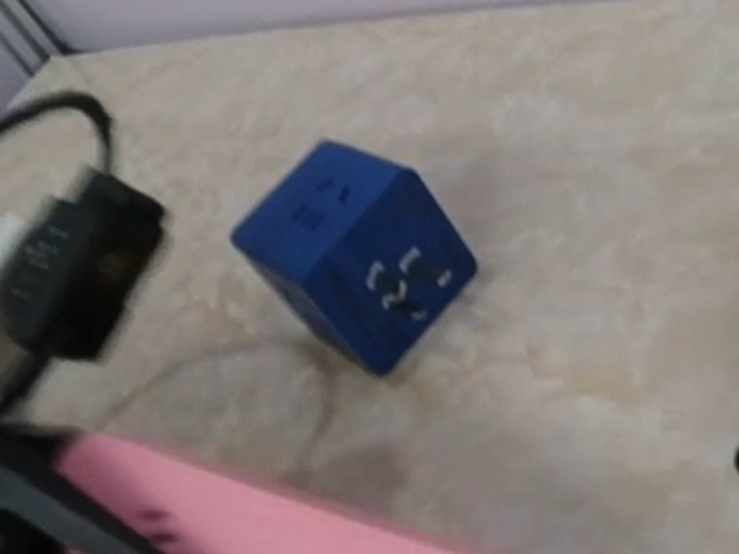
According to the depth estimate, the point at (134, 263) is 0.304 meters from the camera.
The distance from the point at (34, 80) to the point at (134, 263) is 0.609 meters.
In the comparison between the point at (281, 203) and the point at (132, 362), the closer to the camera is the point at (281, 203).
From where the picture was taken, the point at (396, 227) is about 0.366 meters away.
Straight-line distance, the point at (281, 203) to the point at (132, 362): 0.140 meters.
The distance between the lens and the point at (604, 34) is 0.458 meters.
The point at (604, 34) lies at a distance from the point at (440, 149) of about 0.095 meters.
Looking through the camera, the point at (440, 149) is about 0.465 meters away.
